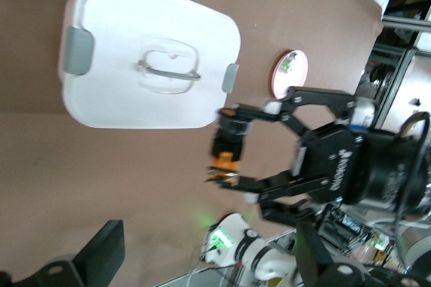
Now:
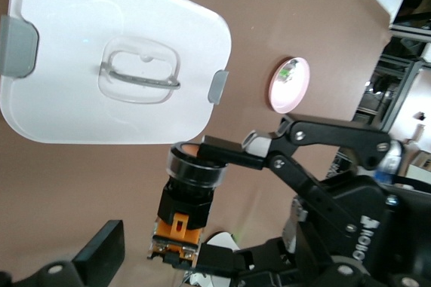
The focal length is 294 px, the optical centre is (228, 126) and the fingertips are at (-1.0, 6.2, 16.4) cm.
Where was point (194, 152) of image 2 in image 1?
[233, 115]
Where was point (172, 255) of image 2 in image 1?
[220, 179]
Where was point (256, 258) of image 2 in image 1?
[272, 182]
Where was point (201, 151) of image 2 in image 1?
[238, 114]
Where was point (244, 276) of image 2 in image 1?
[266, 191]
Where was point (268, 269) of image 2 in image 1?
[282, 186]
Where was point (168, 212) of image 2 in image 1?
[218, 151]
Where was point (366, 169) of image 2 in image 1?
[341, 119]
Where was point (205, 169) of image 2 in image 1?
[239, 123]
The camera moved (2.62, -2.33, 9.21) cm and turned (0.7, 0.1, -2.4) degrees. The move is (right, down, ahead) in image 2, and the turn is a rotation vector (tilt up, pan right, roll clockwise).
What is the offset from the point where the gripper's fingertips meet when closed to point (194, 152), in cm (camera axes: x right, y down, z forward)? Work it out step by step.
In image 1: (233, 115)
Lens distortion: small
With the camera's turn undone = (233, 115) rotated by (-0.7, -0.1, 2.4) degrees = (233, 119)
Parallax in x = 233 - 194 = 39 px
Pixels from centre = 233 - 228 = 5 px
Depth = (focal length * move right - pixels from centre * move ahead) / parallax = (294 * 2.62 - 5 * 9.21) / 39 = (770.28 - 46.05) / 39 = 724.23 / 39 = 18.6 cm
Right of the camera = (x - centre x) * depth / focal length = (194 - 228) * 18.6 / 294 = -2.2 cm
Down from the camera = (y - centre y) * depth / focal length = (152 - 126) * 18.6 / 294 = 1.6 cm
Offset = (right, down, depth) - fingertips = (-2.2, 1.6, 18.6) - (-1.0, 6.2, 16.4) = (-1.2, -4.6, 2.2) cm
Between the fingers? no
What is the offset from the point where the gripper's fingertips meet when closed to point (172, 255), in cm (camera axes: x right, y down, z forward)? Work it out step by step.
In image 1: (220, 179)
Lens distortion: small
With the camera's turn undone = (220, 179) rotated by (-0.7, -0.1, 2.4) degrees = (217, 182)
Parallax in y = 182 - 255 = -73 px
Pixels from centre = 182 - 126 = 56 px
Depth = (focal length * move down - pixels from centre * move ahead) / parallax = (294 * (-2.33) - 56 * 9.21) / (-73) = (-685.02 - 515.76) / (-73) = -1200.78 / (-73) = 16.4 cm
Right of the camera = (x - centre x) * depth / focal length = (172 - 228) * 16.4 / 294 = -3.1 cm
Down from the camera = (y - centre y) * depth / focal length = (255 - 126) * 16.4 / 294 = 7.2 cm
Offset = (right, down, depth) - fingertips = (-3.1, 7.2, 16.4) - (-1.0, 6.2, 16.4) = (-2.1, 1.0, 0.0) cm
Between the fingers? maybe
